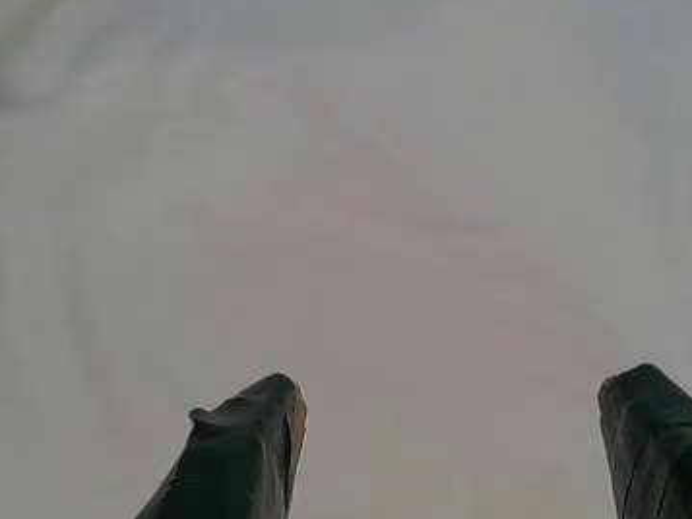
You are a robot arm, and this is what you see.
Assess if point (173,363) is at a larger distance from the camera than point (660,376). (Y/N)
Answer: Y
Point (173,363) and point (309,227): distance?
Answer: Close to 6.7 cm.
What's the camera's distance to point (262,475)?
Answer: 7.9 cm.
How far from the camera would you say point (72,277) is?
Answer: 26.2 cm or so.
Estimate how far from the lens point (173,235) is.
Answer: The camera is 27.2 cm from point (173,235).
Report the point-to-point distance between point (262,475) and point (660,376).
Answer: My estimate is 5.1 cm.
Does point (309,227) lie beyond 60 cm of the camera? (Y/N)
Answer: N
